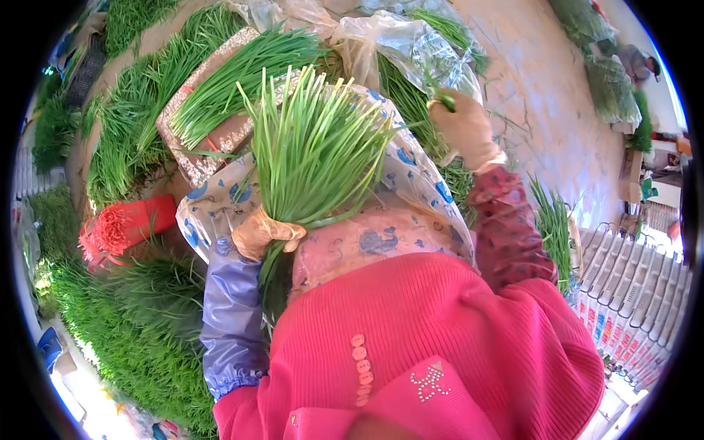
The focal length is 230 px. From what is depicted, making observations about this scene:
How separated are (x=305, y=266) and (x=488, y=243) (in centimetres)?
26.9

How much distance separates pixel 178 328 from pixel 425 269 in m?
0.662

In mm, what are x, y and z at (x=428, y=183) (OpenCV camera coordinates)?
(130, -55, 376)

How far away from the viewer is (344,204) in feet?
1.156

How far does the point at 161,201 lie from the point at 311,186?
2.718 ft

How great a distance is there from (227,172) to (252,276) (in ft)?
0.829

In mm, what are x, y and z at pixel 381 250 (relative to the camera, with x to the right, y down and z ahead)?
(34, 45, 283)

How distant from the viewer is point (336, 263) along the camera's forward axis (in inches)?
11.66

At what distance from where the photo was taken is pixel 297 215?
31.1 centimetres

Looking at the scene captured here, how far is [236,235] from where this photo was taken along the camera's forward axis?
29.6 centimetres

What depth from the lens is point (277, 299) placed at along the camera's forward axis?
1.221 ft

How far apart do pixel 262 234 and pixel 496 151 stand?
35.0 cm

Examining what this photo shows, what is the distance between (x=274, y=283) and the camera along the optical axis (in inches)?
14.07

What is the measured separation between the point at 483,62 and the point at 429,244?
1031 mm

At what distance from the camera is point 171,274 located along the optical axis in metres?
0.563

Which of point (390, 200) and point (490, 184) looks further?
point (390, 200)

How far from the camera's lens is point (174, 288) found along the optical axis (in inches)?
22.65

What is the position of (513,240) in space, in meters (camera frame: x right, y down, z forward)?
(0.220, 0.035, 0.252)

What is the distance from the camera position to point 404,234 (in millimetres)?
306
